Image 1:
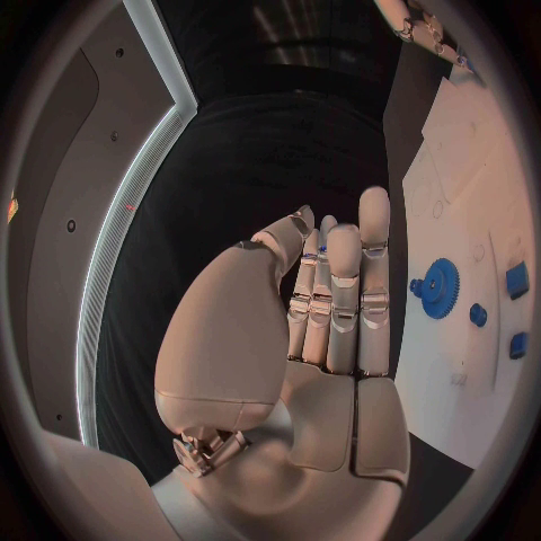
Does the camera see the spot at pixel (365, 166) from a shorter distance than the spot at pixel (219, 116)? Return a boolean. true
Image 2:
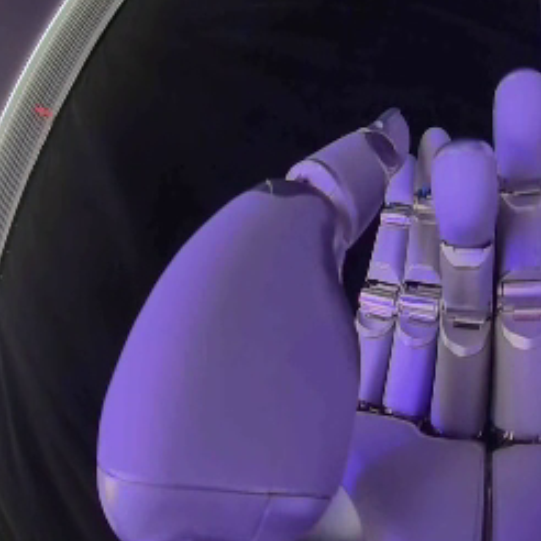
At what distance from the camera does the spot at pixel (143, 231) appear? approx. 768 mm
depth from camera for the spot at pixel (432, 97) approx. 506 mm
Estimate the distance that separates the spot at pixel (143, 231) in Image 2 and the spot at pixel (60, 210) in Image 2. approx. 541 mm
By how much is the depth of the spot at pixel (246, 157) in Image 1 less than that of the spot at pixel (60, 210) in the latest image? 261 mm
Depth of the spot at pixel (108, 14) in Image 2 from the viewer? approx. 1296 mm
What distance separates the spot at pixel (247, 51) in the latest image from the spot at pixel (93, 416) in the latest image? approx. 925 mm
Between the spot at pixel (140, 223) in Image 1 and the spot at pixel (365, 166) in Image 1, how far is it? approx. 1600 mm
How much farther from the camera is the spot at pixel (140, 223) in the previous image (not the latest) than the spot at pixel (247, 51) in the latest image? 258 mm
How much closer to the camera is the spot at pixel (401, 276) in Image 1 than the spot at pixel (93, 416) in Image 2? 533 mm
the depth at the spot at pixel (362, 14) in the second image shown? approx. 608 mm
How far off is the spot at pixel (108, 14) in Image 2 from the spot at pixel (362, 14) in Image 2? approx. 1453 mm
